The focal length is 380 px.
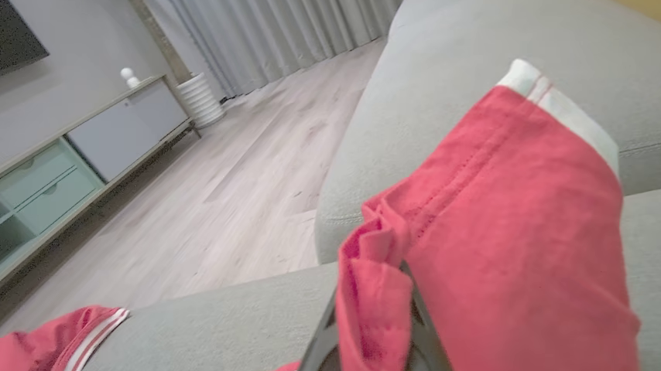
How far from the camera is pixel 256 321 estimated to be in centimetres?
31.6

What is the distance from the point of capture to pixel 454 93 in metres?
0.566

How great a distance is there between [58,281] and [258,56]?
2.556 metres

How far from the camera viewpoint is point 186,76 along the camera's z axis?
126.69 inches

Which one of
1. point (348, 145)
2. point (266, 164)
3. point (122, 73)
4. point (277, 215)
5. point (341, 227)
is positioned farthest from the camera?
point (122, 73)

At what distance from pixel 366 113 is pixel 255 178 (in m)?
1.150

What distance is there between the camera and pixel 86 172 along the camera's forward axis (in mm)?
2167

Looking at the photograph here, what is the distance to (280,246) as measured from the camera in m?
1.172

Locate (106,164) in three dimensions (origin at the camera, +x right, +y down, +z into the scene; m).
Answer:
(-1.229, -0.108, 2.265)

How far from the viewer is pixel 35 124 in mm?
2353

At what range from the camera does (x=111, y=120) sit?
2.380 meters

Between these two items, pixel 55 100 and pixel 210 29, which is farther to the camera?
pixel 210 29

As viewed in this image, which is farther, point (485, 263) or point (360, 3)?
point (360, 3)

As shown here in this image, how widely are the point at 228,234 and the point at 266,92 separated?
226.3cm

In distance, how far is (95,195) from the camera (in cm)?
217.0

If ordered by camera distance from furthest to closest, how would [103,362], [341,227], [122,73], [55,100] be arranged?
[122,73] → [55,100] → [341,227] → [103,362]

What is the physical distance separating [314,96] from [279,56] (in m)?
1.249

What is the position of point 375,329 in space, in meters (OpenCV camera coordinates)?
(0.009, 0.030, 0.076)

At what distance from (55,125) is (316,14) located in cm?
208.9

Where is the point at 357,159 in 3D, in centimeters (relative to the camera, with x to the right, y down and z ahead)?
(4.0, -3.6, 55.7)

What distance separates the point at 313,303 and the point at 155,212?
1.883 meters

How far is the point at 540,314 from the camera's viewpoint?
9.8 cm

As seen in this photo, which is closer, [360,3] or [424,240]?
[424,240]
